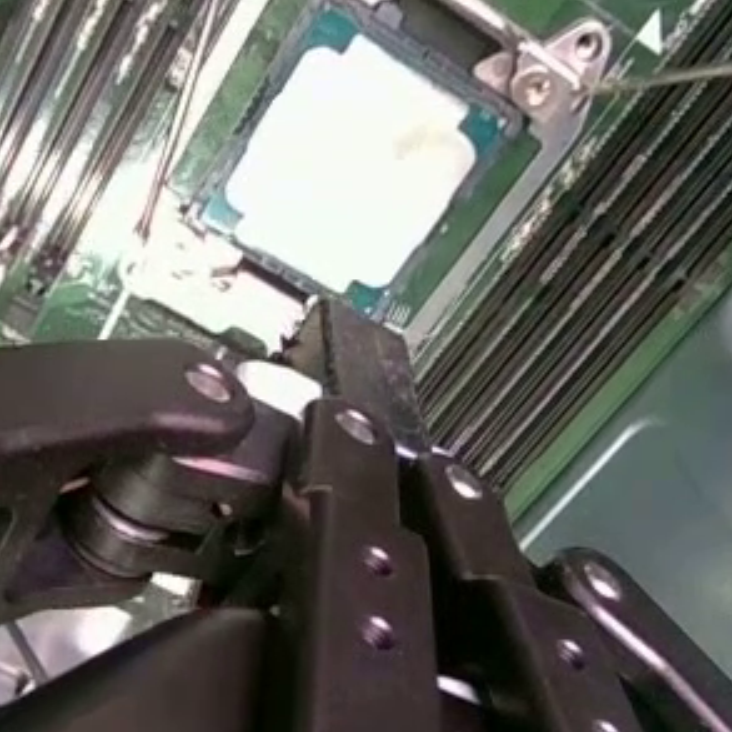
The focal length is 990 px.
estimated depth of the cpu located at column 368, row 163: 21.2 cm
the cpu located at column 368, row 163 width estimate: 4.4 cm
